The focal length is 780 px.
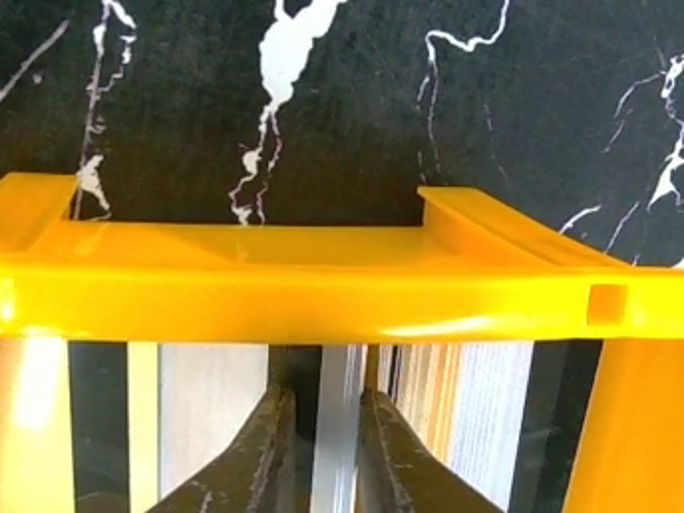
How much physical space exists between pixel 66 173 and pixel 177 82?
0.031 metres

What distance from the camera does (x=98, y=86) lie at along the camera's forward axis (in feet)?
0.544

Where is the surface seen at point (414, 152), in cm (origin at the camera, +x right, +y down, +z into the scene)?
(1.7, -2.4, 18.4)

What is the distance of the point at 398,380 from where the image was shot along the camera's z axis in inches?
7.39

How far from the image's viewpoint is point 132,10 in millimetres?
164

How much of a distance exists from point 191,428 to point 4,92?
3.28 inches

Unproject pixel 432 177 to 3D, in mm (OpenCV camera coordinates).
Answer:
(21, -18, 187)

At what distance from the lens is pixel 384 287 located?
105 mm

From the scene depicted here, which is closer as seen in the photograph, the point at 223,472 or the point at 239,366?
the point at 223,472

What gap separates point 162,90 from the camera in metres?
0.169

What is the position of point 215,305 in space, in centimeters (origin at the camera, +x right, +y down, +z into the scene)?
(-1.6, 0.6, 10.1)

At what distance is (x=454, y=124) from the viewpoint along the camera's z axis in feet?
0.606

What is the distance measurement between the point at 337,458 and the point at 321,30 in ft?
0.315

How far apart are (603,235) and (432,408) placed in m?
0.063

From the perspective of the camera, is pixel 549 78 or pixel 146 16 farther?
pixel 549 78

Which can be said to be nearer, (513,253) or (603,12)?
(513,253)

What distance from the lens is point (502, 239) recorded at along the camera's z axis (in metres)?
0.142

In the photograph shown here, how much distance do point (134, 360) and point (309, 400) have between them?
41 millimetres

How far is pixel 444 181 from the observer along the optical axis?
0.188 m

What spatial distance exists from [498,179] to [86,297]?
11.8 centimetres

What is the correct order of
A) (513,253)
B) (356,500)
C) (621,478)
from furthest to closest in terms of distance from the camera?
(356,500), (621,478), (513,253)

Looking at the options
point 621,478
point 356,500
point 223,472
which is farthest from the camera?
point 356,500

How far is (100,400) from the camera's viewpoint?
0.176 metres
